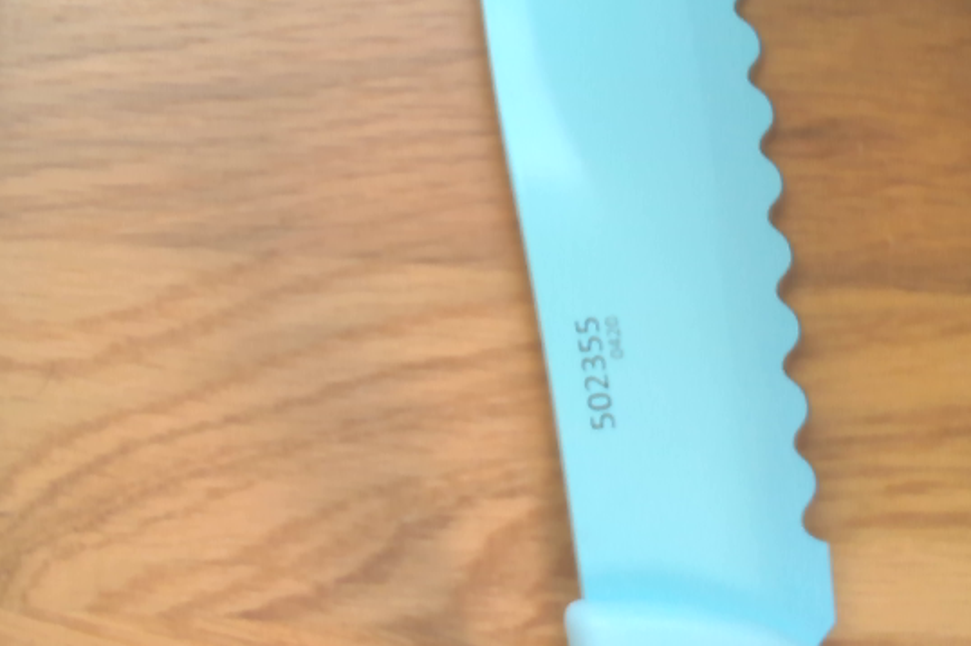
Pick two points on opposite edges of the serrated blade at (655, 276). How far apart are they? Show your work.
Real span ≈ 3.4 cm
Opposite edges: (535, 293), (789, 258)
Span in the image = √((789 - 535)² + (293 - 258)²) = 256 px
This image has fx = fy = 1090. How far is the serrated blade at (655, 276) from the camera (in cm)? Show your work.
Depth = focal length · real span / span in the image = 1090 · 3.4 / 256 = 14.5 cm
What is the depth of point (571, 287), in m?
0.144
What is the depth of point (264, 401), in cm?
14.5
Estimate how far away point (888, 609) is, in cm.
14.3
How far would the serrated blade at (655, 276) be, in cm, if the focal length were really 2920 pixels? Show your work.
Depth = focal length · real span / span in the image = 2920 · 3.4 / 256 = 38.8 cm
